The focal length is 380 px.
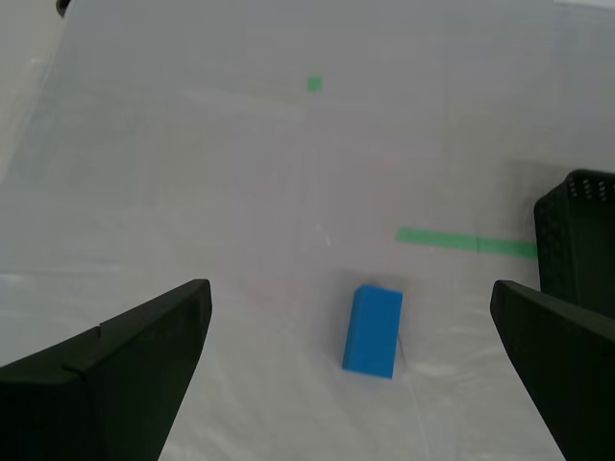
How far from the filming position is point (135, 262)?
1.243 ft

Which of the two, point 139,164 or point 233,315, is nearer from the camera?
point 233,315

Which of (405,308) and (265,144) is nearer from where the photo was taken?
(405,308)

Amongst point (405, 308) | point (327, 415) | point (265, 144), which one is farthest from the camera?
point (265, 144)

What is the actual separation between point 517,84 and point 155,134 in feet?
1.511

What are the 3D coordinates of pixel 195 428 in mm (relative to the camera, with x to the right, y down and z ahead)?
(-107, 176, 340)

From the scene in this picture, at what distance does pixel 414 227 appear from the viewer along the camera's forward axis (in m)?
0.417

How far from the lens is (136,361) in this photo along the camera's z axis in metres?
0.070

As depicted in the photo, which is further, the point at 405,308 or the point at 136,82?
the point at 136,82

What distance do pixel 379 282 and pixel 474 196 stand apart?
0.510 feet

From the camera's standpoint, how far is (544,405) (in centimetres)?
8.5

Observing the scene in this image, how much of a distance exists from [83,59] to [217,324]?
1.177ft

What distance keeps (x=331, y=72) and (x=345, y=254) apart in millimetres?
237

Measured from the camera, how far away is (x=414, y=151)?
447 millimetres

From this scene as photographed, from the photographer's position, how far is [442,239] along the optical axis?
416 mm

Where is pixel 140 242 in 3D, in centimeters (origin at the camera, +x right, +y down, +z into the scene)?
(-17.7, 0.9, 38.6)

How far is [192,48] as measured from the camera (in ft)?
1.538

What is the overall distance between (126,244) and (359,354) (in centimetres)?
25.6

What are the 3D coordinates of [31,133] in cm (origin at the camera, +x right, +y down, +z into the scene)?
(-31.2, -11.1, 41.4)

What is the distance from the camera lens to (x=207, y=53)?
1.537 feet

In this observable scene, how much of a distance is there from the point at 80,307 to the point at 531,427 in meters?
0.455

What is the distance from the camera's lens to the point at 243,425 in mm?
344

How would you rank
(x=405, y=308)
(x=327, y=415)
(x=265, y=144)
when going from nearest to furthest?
(x=327, y=415)
(x=405, y=308)
(x=265, y=144)
